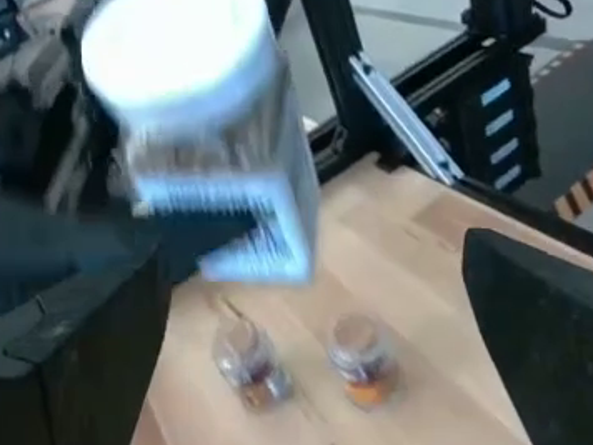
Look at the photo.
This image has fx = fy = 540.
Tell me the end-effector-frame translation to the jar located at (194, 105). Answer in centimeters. 3.0 left, 2.1 up, 3.8 forward
